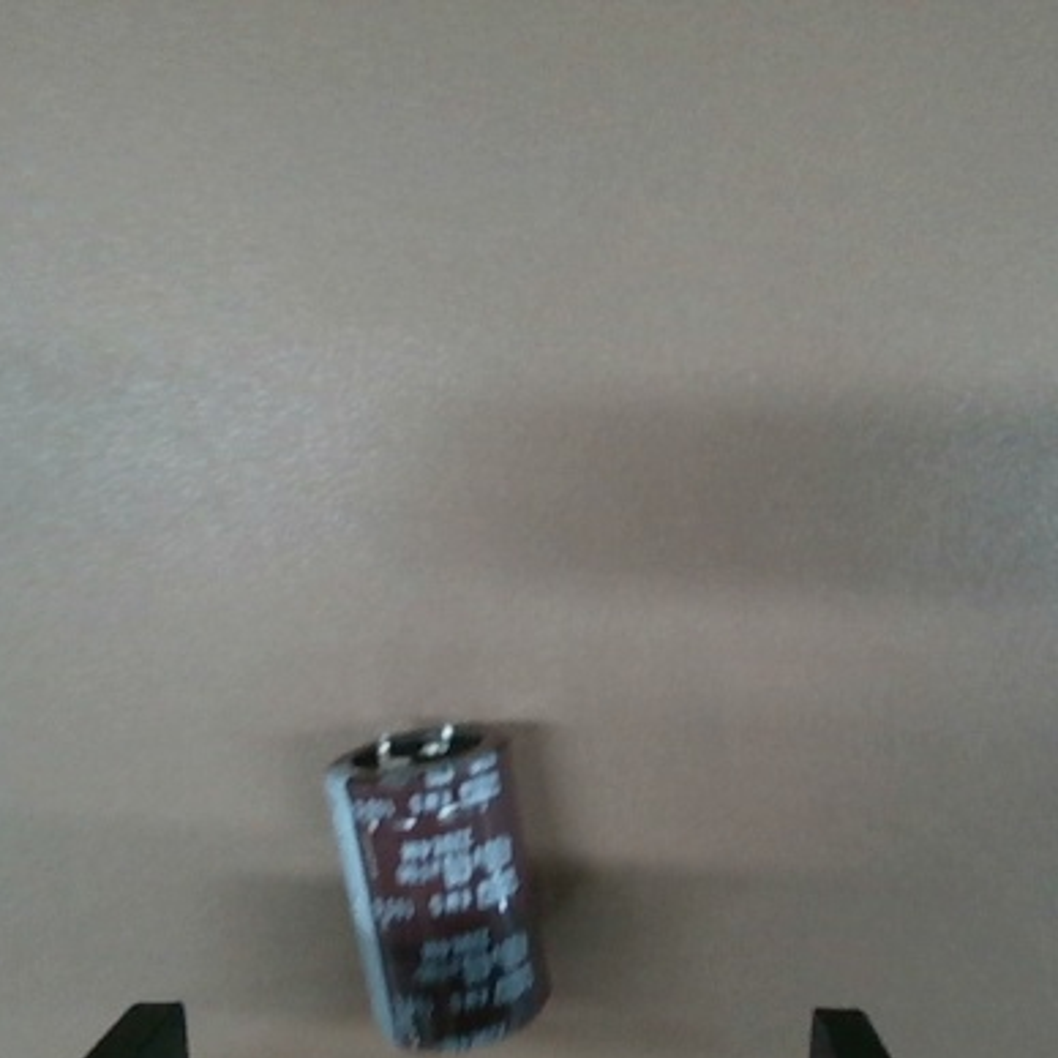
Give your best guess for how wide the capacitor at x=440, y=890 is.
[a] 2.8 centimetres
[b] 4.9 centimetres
[a] 2.8 centimetres
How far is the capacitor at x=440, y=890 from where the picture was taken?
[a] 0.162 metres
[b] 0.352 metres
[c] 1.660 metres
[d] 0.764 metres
[a] 0.162 metres
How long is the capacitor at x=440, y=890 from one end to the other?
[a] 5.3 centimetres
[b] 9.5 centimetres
[a] 5.3 centimetres
